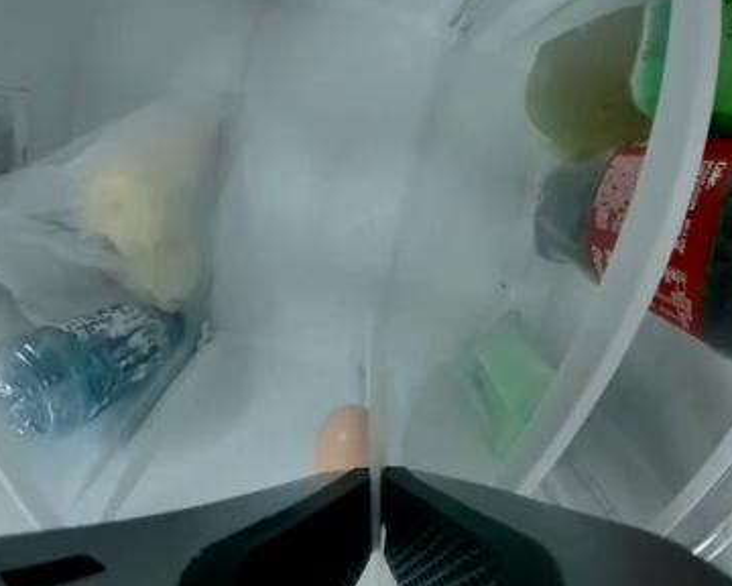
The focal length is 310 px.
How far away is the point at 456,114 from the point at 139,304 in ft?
1.130

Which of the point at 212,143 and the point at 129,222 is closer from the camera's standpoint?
the point at 129,222

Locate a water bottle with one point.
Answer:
[86,363]

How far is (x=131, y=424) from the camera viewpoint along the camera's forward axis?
19.5 centimetres

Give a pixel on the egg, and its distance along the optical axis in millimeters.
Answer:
(342,436), 134 millimeters

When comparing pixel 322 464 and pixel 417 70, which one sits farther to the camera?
pixel 417 70

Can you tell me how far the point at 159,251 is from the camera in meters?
0.227

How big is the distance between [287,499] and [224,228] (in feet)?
0.988

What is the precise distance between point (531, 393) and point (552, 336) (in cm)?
8.5

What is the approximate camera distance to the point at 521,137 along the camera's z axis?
28.5 centimetres

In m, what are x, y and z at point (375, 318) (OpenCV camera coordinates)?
(0.010, 0.029, 0.354)

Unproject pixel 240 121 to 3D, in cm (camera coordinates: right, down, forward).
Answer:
(-12.6, -17.5, 28.5)

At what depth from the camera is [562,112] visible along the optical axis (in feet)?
0.664

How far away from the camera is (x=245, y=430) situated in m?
0.234

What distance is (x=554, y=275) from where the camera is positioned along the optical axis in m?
0.325

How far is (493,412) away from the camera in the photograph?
0.288 m

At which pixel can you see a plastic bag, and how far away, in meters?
(137,212), 0.197 meters

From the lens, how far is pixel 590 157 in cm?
17.6

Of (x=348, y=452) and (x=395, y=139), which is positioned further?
(x=395, y=139)

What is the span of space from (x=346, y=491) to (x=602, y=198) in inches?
7.60
